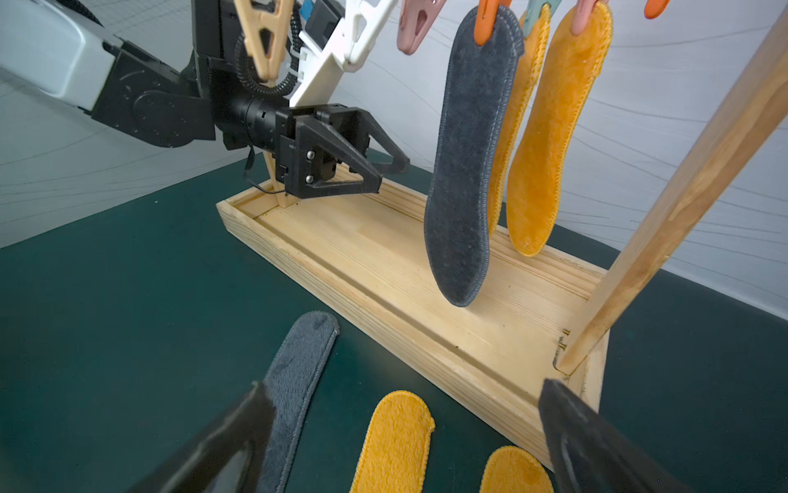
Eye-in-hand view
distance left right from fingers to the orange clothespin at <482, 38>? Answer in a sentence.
Relative to the jaws, the side-to-side position of the orange clothespin at <482, 38> is 4.5 centimetres right.
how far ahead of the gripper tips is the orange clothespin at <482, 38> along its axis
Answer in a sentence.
Looking down the gripper's axis, the fingertips are behind the orange clothespin at <482, 38> by 13.5 centimetres.
